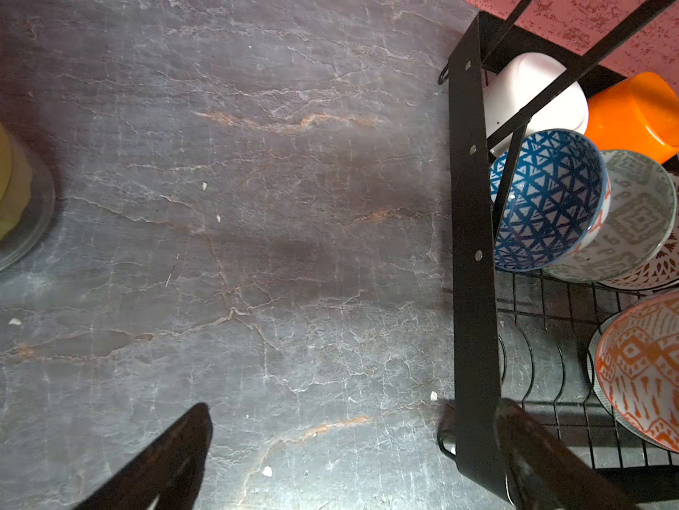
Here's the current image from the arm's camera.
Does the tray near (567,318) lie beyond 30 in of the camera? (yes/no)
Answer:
no
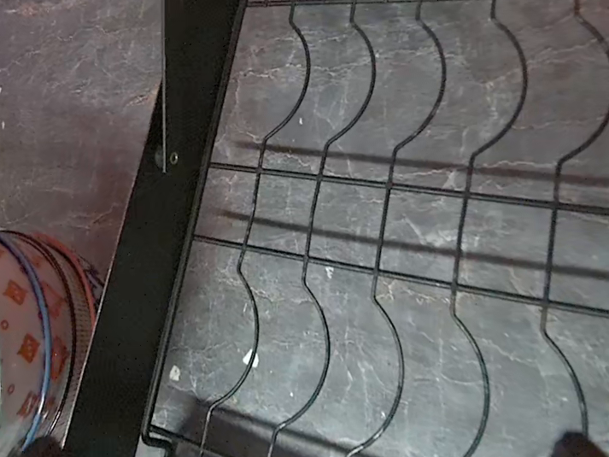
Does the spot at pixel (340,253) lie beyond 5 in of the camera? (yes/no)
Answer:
yes
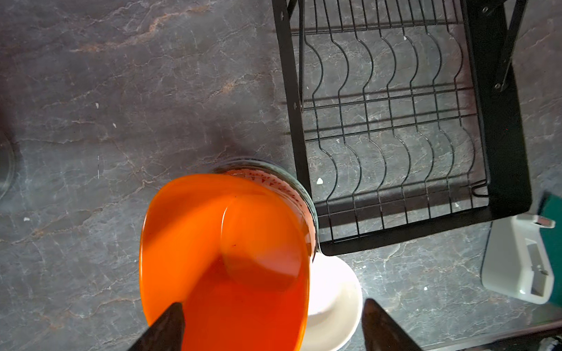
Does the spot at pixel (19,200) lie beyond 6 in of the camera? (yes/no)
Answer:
yes
